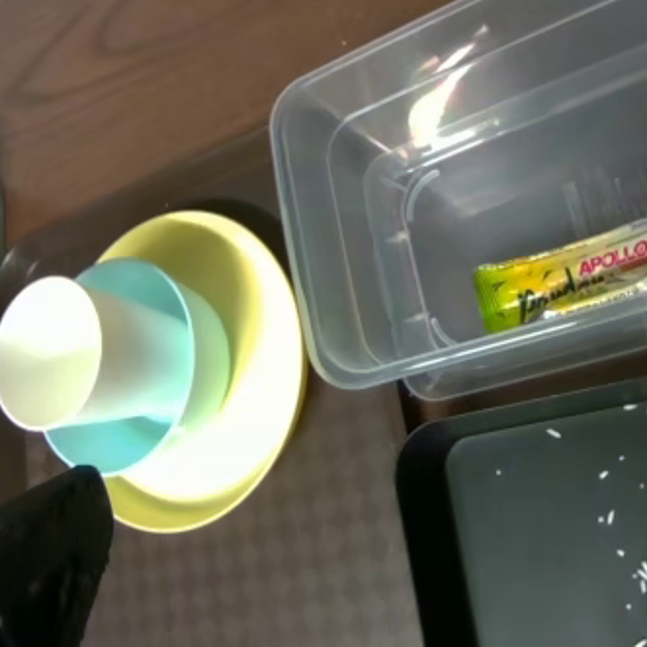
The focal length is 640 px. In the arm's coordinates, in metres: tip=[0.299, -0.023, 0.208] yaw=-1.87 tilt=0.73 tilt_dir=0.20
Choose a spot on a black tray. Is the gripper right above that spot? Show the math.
Black tray: at (526, 581)
Going straight down, the gripper lands at: (600, 454)
Gap right in the image ≈ -0.035 m
Gap up in the image ≈ -0.058 m
Image right, in the arm's axes = (cos(yaw), sin(yaw)) = (cos(-1.87), sin(-1.87)) = (-0.295, -0.956)
Image up, in the arm's axes = (-sin(yaw), cos(yaw)) = (0.956, -0.295)
Move = gap right × image right + gap up × image up = -0.035 × (-0.295, -0.956) + (-0.058) × (0.956, -0.295) = (-0.045, 0.051) m
Goal = tip + move = (0.299, -0.023) + (-0.045, 0.051) = (0.254, 0.028) m
Length of the move = √((-0.045)² + 0.051²) = 0.068 m
Lined up (within 0.02 m)? 0.068 ≥ 0.02, so no
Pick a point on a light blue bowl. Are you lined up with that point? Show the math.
Light blue bowl: at (114, 444)
Going straight down, the gripper lands at: (600, 454)
Gap right in the image ≈ -0.260 m
Gap up in the image ≈ -0.001 m
Image right, in the arm's axes = (cos(yaw), sin(yaw)) = (cos(-1.87), sin(-1.87)) = (-0.295, -0.956)
Image up, in the arm's axes = (-sin(yaw), cos(yaw)) = (0.956, -0.295)
Move = gap right × image right + gap up × image up = -0.260 × (-0.295, -0.956) + (-0.001) × (0.956, -0.295) = (0.076, 0.249) m
Goal = tip + move = (0.299, -0.023) + (0.076, 0.249) = (0.375, 0.226) m
Length of the move = √(0.076² + 0.249²) = 0.260 m
Lined up (within 0.02 m)? 0.260 ≥ 0.02, so no
